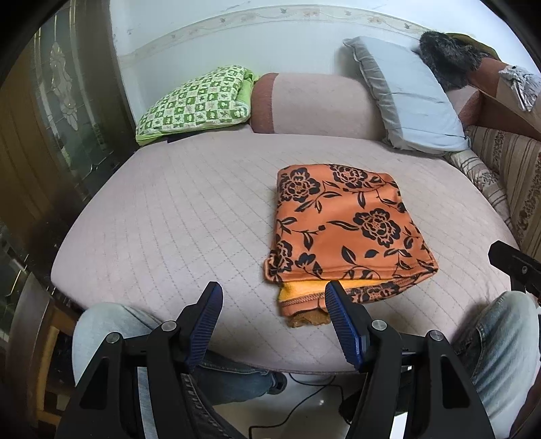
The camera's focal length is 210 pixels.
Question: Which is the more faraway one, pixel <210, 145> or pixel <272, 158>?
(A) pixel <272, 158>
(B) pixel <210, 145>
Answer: B

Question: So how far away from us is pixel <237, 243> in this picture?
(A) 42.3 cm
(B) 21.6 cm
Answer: A

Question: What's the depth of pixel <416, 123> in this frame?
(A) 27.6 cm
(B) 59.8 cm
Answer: B

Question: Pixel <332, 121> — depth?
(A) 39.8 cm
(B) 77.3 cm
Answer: B

